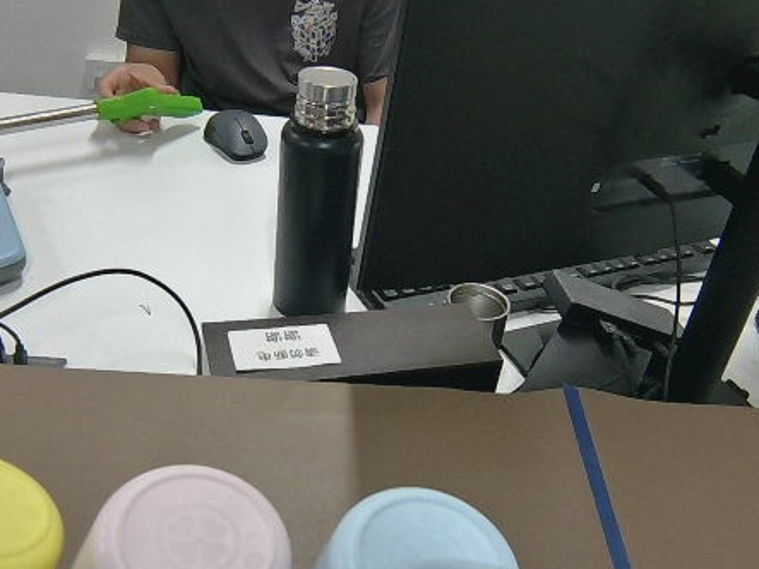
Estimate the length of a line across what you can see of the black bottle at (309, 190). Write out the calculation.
Actual size ≈ 6.5 cm
Edges: (279, 188), (354, 195)
Size in the image = √((354 - 279)² + (195 - 188)²) = 75 px
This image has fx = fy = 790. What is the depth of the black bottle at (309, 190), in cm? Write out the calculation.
Distance = focal length · actual size / size in the image = 790 · 6.5 / 75 = 68.5 cm
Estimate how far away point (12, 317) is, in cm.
70.3
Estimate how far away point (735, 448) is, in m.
0.515
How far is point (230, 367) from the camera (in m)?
0.581
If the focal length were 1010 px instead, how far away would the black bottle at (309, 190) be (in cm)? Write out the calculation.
Distance = focal length · actual size / size in the image = 1010 · 6.5 / 75 = 87.5 cm
